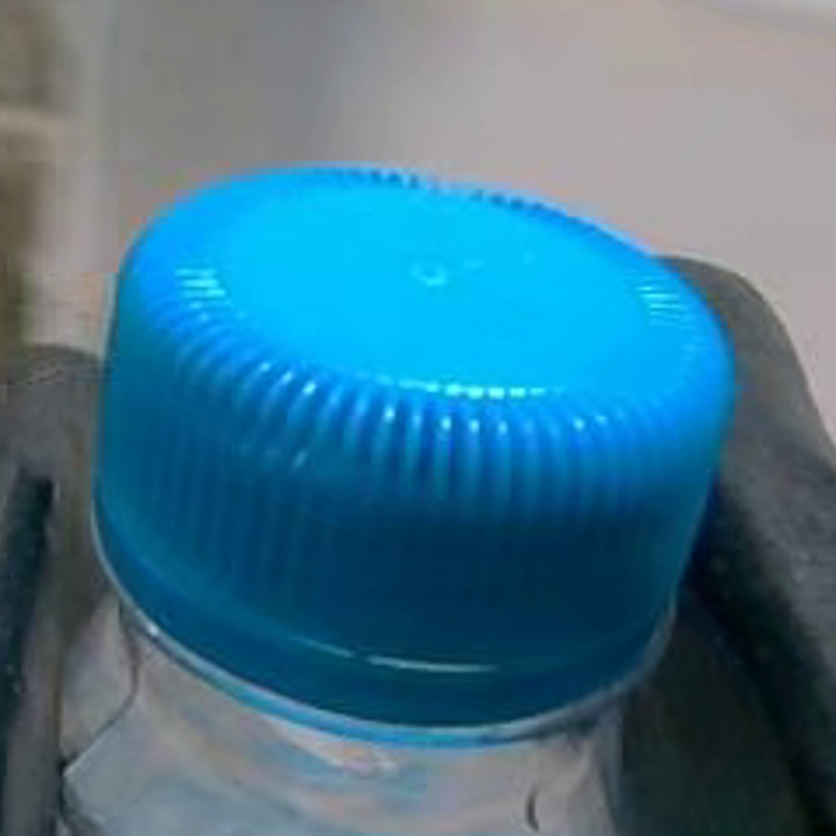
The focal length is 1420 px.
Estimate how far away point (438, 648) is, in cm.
6.2
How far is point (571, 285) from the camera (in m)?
0.071
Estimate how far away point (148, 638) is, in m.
0.070
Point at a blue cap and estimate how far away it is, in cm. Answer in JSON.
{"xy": [414, 414], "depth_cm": 6.0}
